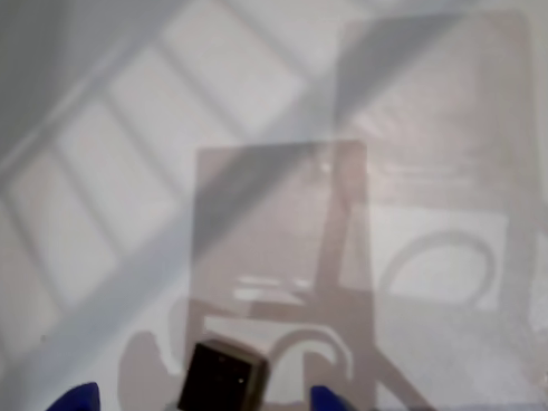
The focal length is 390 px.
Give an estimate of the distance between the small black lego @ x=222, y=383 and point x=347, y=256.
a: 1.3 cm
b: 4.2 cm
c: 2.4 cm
b
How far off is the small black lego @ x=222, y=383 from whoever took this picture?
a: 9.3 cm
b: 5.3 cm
a
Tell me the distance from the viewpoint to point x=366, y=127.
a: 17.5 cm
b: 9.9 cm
b
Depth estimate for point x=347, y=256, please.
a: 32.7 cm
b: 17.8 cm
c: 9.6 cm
c
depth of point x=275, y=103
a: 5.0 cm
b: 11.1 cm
b
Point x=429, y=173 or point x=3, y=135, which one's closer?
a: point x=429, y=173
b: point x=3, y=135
a
